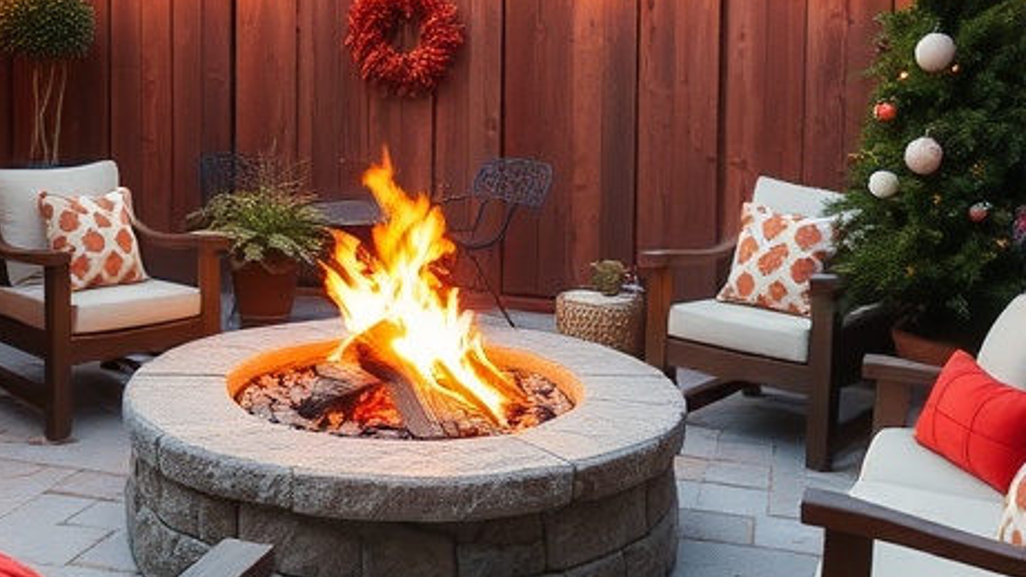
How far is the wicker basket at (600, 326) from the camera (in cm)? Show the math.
Opposite edges: (554, 321), (644, 321)
Actual span: about 38.1 cm
Span in pixels = 644 - 554 = 90 px
Focal length: about 1450 px
Distance = focal length * actual span / span in pixels = 1450 * 38.1 / 90 = 613.8 cm
